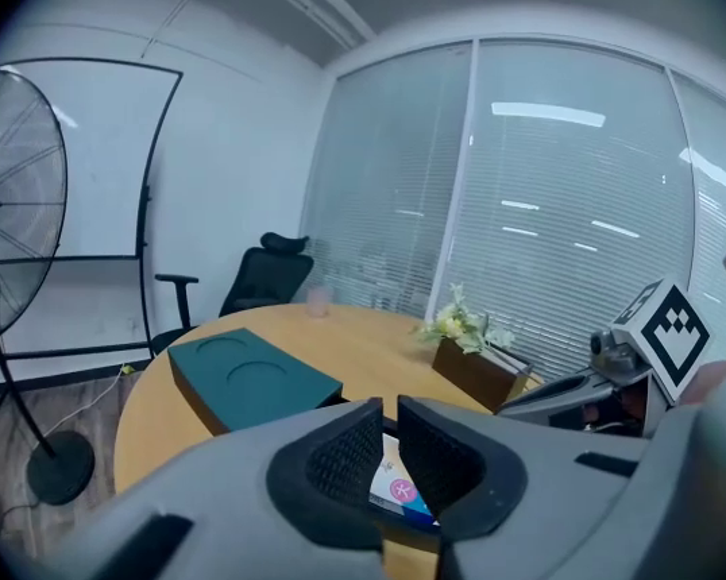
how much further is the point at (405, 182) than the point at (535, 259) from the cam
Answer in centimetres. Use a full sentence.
From the viewpoint, the point at (405, 182) is farther than the point at (535, 259) by approximately 32.9 cm.

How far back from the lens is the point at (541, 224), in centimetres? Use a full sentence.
The distance between the lens and the point at (541, 224) is 61.0 cm.

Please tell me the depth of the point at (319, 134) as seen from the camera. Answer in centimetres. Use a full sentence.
The estimated depth of the point at (319, 134) from the camera is 133.5 cm.

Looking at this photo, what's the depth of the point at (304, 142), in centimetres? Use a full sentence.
As far as I can tell, the point at (304, 142) is 131.3 cm from the camera.

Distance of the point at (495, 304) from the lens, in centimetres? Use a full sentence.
From where the picture was taken, the point at (495, 304) is about 73.2 cm away.

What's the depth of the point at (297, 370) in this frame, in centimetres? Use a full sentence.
Measured from the camera, the point at (297, 370) is 28.2 cm away.

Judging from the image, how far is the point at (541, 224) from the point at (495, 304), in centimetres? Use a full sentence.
The Euclidean distance from the point at (541, 224) to the point at (495, 304) measures 37.3 cm.

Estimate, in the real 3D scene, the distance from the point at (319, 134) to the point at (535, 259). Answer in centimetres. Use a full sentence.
The vector from the point at (319, 134) to the point at (535, 259) has a length of 161.6 cm.

